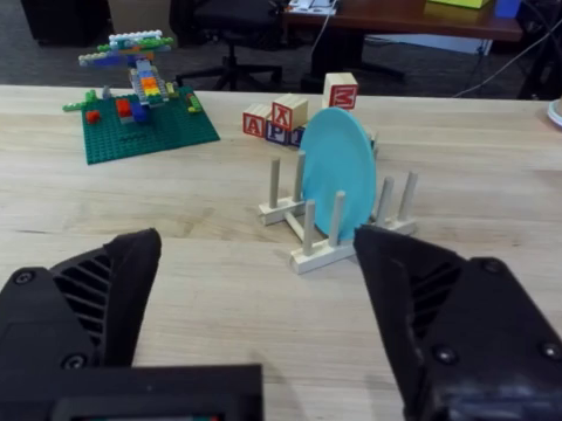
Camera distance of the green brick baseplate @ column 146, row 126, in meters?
0.545 meters
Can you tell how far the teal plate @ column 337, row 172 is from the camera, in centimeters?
36.7 centimeters
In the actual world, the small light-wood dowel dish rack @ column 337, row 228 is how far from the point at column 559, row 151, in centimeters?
35.0 centimeters
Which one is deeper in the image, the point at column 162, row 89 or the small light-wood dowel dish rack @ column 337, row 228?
The point at column 162, row 89
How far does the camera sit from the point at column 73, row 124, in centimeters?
55.1 centimeters
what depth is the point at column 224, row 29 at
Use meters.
2.078 meters
